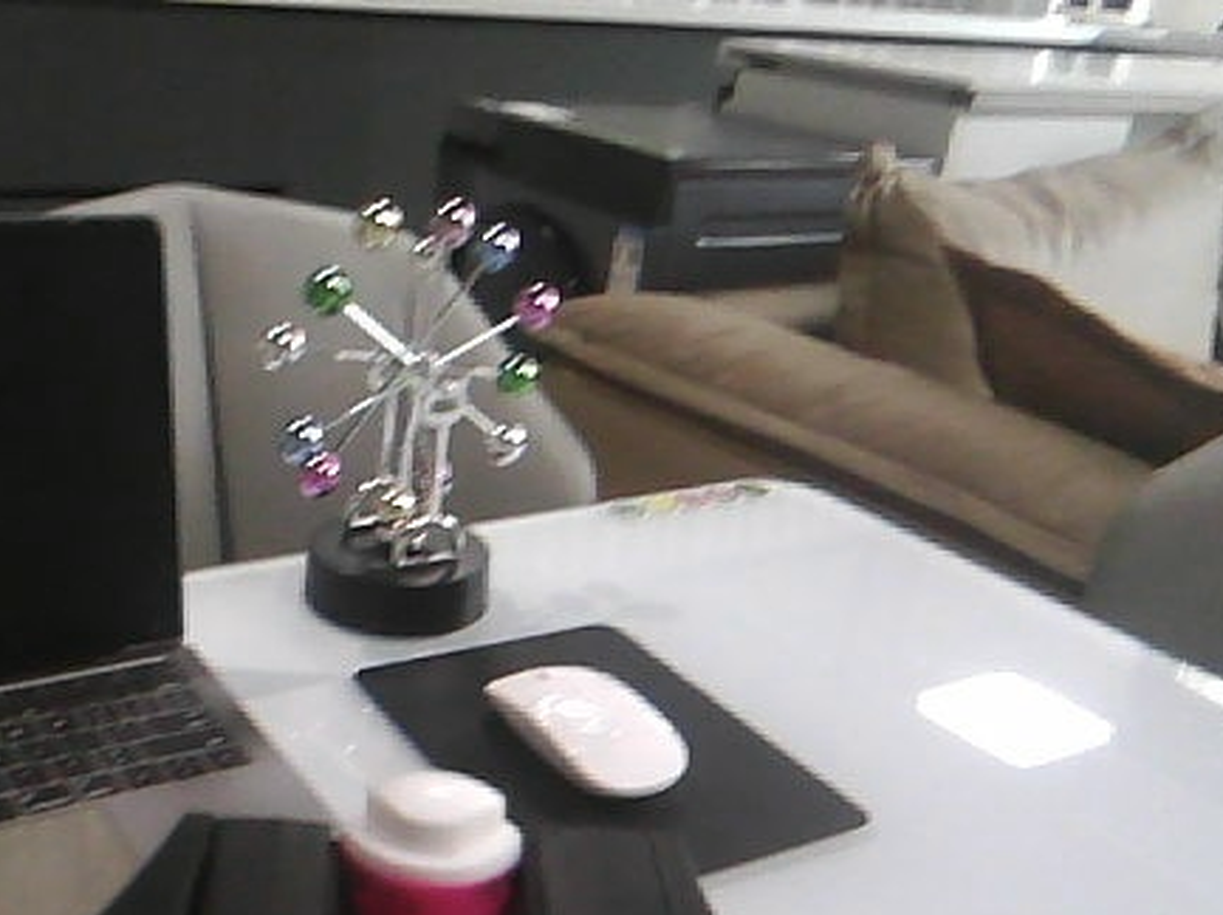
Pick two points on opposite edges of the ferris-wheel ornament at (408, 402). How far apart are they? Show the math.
Actual span ~ 23.1 cm
Edges: (361, 629), (451, 197)
Span in the image = sqrt((451 - 361)**2 + (629 - 197)**2) = 441 px
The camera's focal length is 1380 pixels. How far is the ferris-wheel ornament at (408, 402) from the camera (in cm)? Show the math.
Depth = focal length * actual span / span in the image = 1380 * 23.1 / 441 = 72.3 cm
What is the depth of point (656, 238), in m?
1.97
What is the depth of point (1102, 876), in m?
0.60
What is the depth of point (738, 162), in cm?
199.9
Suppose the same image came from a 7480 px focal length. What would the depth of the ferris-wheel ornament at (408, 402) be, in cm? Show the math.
Depth = focal length * actual span / span in the image = 7480 * 23.1 / 441 = 391.8 cm
